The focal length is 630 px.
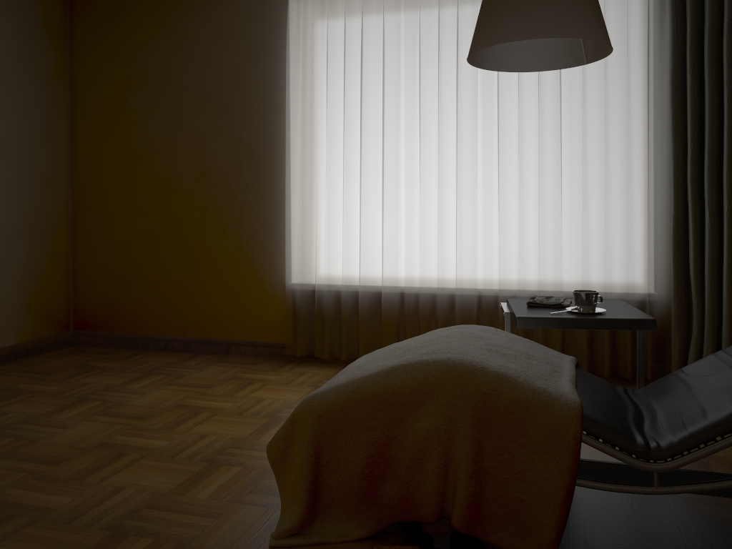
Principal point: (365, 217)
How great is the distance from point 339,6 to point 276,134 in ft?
2.84

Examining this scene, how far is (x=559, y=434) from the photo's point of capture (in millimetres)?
1611

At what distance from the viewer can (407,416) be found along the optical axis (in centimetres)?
173

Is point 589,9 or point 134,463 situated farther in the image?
point 134,463

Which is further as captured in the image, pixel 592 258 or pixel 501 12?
pixel 592 258

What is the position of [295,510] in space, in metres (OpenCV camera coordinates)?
(-0.20, 0.82, 1.78)

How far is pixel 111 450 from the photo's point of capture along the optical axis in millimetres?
2443

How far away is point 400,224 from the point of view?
367cm

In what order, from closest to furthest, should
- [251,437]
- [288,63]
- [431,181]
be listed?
[251,437] < [431,181] < [288,63]

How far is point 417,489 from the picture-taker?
67.4 inches

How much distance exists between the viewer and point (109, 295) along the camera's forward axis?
4353 mm

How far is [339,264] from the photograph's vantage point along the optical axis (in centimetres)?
378

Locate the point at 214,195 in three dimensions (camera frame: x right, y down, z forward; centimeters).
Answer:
(-98, -14, 410)

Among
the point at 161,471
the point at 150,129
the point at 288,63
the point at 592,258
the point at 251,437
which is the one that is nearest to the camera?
the point at 161,471

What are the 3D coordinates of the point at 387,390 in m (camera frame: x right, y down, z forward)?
(0.06, 0.48, 1.75)

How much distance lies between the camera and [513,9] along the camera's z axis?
1.87 meters

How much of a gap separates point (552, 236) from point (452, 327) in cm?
139

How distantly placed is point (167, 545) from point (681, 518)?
1488mm

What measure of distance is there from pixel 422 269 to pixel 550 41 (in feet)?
5.52

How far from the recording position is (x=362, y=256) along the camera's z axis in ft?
12.1

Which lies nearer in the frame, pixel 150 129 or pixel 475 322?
pixel 475 322

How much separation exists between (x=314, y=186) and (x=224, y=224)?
69 cm

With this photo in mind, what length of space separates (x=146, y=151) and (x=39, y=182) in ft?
2.35
